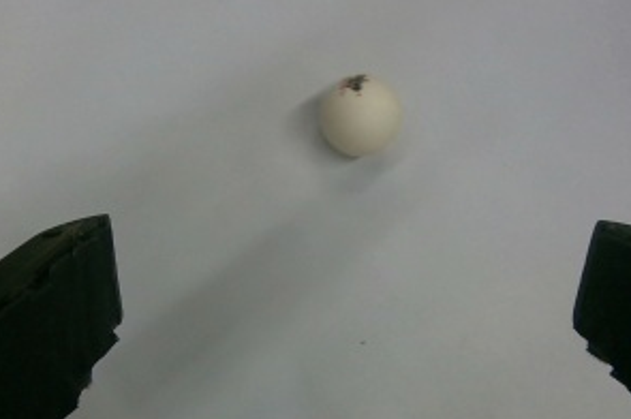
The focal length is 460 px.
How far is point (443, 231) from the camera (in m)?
0.241
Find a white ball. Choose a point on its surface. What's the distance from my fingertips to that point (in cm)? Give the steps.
Where the fingertips would meet: pixel (345, 245), depth ≈ 11.2 cm
White ball: pixel (362, 105), depth ≈ 21.3 cm
Ahead = object depth − fingertip depth = 21.3 − 11.2 = 10.1 cm
Right of the fingertips ≈ 1.7 cm
Down from the fingertips ≈ -5.8 cm
Distance = √(ahead² + right² + down²) = √(10.1² + 1.7² + (-5.8)²) = 11.8 cm
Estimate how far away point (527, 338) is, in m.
0.232
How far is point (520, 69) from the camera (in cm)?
27.5
